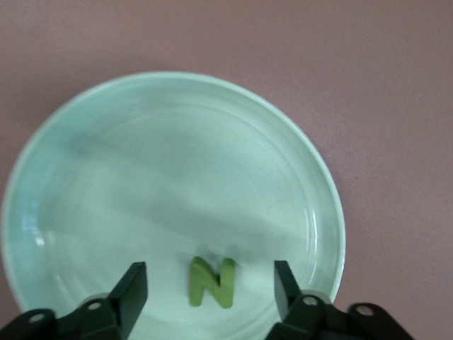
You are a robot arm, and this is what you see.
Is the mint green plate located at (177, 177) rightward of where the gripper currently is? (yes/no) No.
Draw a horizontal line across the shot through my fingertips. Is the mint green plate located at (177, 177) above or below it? Above.
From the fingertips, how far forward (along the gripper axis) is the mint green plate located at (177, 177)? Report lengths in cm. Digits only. 1.4
